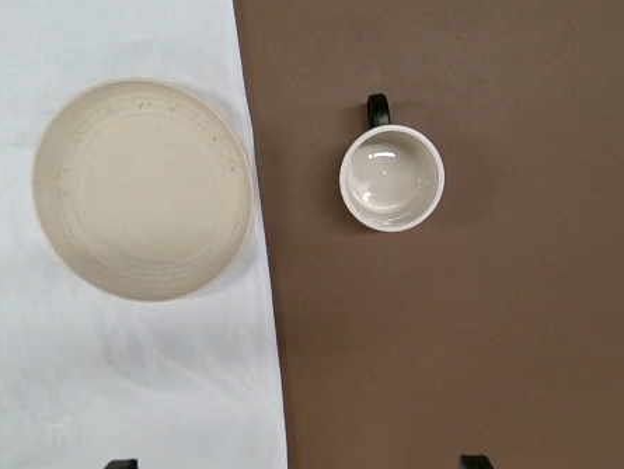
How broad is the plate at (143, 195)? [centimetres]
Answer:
22.7 cm
